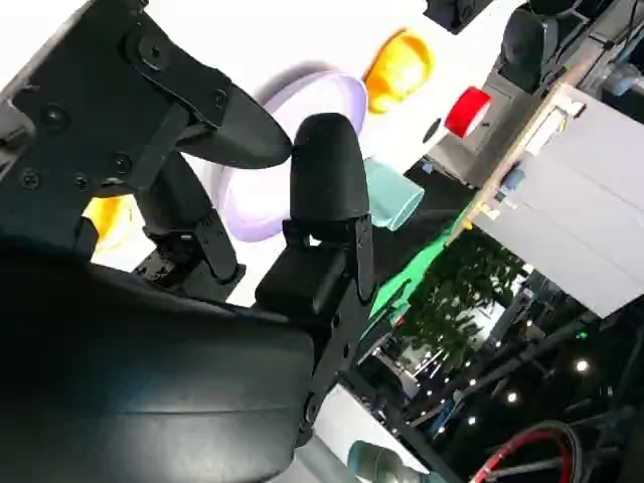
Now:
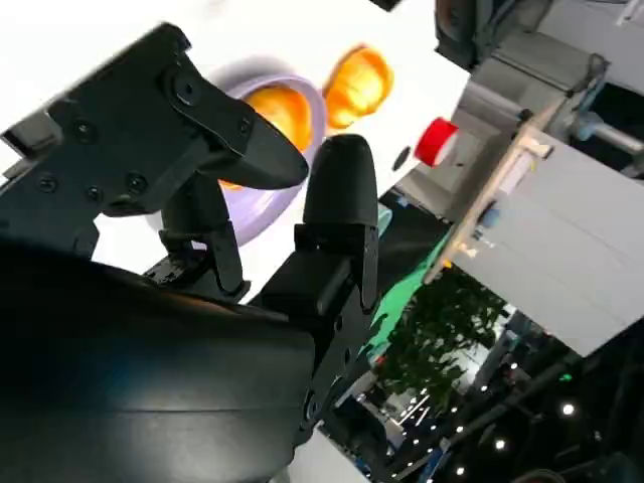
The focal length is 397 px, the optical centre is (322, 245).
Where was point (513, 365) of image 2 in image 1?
[528, 323]
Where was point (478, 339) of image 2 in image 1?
[495, 298]
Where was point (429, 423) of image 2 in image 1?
[442, 376]
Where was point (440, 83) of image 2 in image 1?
[478, 51]
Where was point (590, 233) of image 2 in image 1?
[618, 195]
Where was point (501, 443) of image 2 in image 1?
[513, 396]
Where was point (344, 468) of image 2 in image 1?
[363, 419]
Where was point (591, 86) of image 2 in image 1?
[632, 35]
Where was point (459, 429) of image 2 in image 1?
[472, 382]
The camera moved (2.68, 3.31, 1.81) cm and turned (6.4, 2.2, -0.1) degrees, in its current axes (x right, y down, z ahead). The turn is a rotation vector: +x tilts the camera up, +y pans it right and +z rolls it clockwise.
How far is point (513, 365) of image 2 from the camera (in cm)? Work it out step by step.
Same point in image 1: (528, 323)
Lens distortion: small
With the camera's turn undone = (528, 323) rotated by (-6.4, -2.2, 0.1) degrees = (514, 369)
Shift in y = 369 - 365 = 4 px, too small to triangulate
Estimated depth ≈ 427.0 cm
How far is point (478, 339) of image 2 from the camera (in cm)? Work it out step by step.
Same point in image 1: (495, 298)
Lens distortion: small
With the camera's turn undone = (495, 298) rotated by (-6.4, -2.2, 0.1) degrees = (480, 343)
Shift in y = 343 - 339 = 4 px, too small to triangulate
Estimated depth ≈ 363.7 cm
